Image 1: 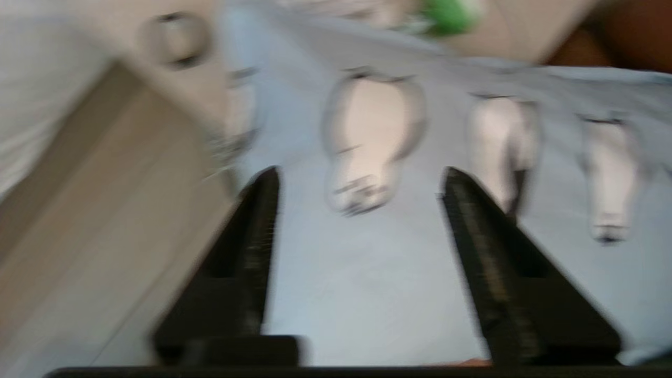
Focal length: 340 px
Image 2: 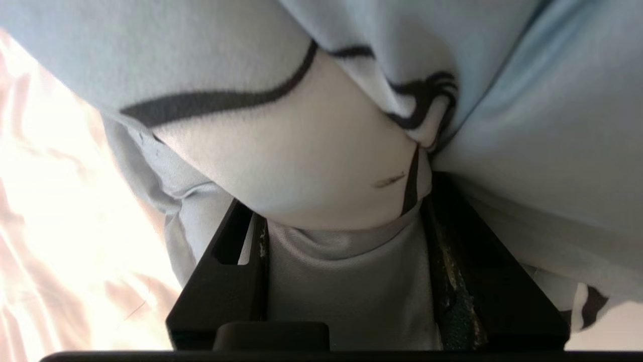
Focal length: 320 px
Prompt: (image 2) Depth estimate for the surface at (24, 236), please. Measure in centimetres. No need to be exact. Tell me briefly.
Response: The surface at (24, 236) lies at roughly 23cm from the camera.

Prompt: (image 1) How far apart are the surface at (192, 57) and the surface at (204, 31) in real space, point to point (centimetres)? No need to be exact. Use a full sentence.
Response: The distance separating the surface at (192, 57) and the surface at (204, 31) is roughly 3cm.

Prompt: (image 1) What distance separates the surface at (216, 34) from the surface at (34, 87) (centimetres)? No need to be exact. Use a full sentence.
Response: From the surface at (216, 34) to the surface at (34, 87) it is 31cm.

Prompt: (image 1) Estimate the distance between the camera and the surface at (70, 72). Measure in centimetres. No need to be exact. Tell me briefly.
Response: The depth at the surface at (70, 72) is 52cm.

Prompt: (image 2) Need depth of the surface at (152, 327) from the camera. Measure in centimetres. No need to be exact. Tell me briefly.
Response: From the lens, the surface at (152, 327) is about 21cm away.

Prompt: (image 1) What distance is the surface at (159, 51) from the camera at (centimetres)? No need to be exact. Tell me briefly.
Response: From the lens, the surface at (159, 51) is about 37cm away.

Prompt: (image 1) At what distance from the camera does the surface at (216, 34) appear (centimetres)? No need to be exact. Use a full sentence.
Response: The range from the camera to the surface at (216, 34) is 38cm.

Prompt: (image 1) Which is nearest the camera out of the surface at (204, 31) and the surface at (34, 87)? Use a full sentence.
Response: Of the surface at (204, 31) and the surface at (34, 87), the shallower in depth is the surface at (204, 31).

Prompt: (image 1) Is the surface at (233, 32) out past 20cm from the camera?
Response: yes

